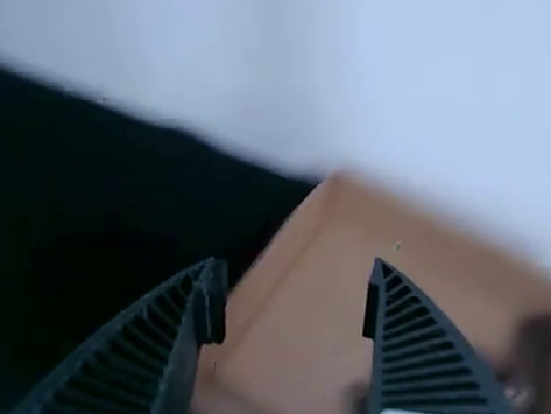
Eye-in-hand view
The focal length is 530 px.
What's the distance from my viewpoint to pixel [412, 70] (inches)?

roughly 11.5 in

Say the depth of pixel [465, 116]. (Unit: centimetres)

roughly 30.0 cm

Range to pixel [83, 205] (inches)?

roughly 13.2 in

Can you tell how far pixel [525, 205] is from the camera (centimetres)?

roughly 32.6 cm

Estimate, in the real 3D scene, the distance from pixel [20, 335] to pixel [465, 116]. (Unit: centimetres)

roughly 27.0 cm

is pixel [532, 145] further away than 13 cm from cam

yes

